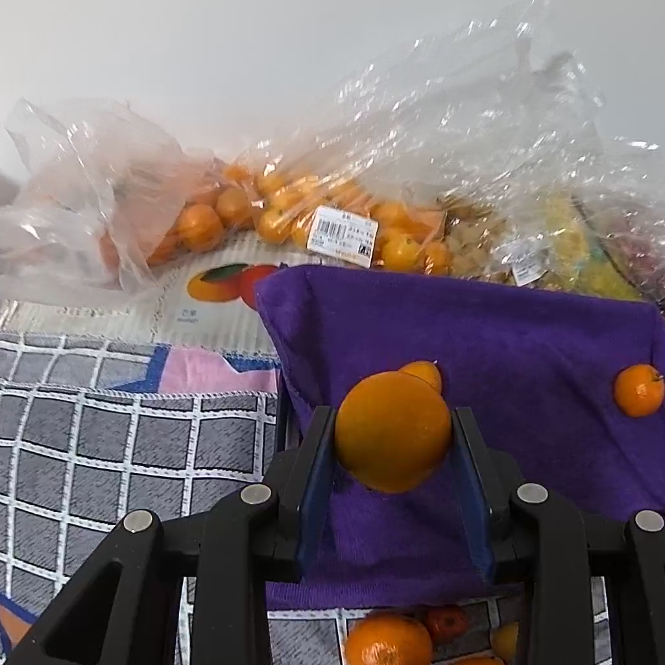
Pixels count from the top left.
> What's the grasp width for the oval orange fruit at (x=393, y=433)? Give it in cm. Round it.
3
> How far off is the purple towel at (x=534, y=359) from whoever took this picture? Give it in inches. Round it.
12
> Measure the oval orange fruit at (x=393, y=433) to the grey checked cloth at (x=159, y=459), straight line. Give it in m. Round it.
0.17
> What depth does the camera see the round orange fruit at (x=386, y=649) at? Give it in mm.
135
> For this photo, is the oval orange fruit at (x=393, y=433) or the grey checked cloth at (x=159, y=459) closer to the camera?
oval orange fruit
